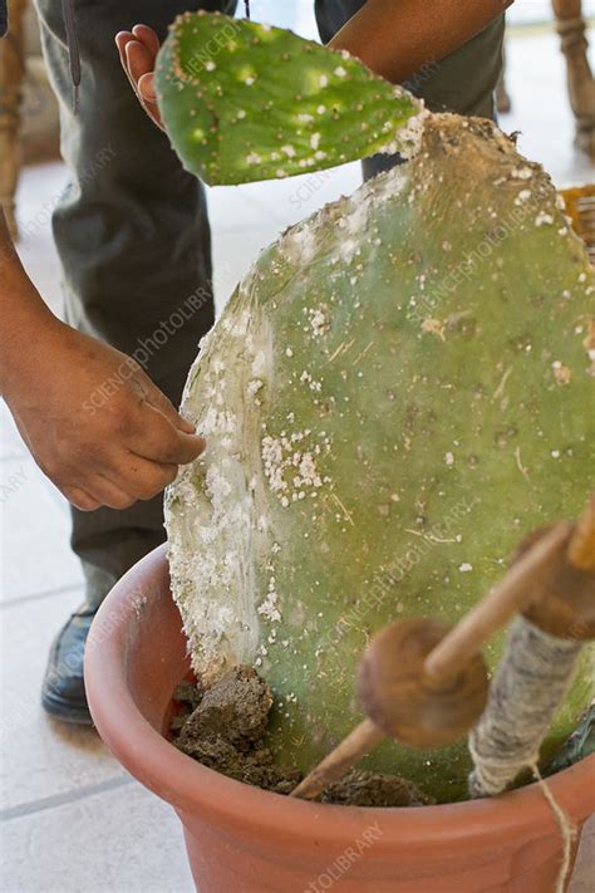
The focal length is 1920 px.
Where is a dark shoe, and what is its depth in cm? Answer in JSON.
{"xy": [68, 671], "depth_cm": 174.2}
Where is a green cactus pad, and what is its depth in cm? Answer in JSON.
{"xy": [273, 102], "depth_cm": 115.7}
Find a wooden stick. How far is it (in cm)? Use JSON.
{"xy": [471, 636], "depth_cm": 95.4}
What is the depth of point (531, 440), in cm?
116.7
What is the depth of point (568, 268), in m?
1.157
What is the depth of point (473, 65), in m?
1.586
